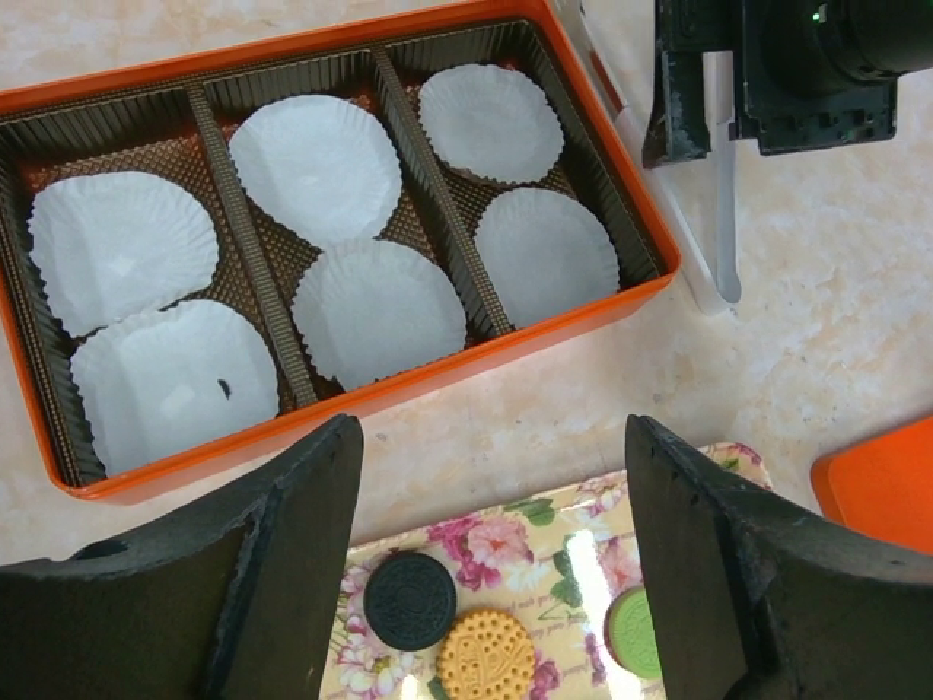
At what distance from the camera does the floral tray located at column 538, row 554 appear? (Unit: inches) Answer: Estimated at 13.4 in.
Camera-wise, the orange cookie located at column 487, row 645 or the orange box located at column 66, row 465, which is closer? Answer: That's the orange box.
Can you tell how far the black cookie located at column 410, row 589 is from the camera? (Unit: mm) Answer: I'd estimate 312 mm.
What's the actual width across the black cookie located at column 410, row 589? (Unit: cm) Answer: Something like 4.4 cm.
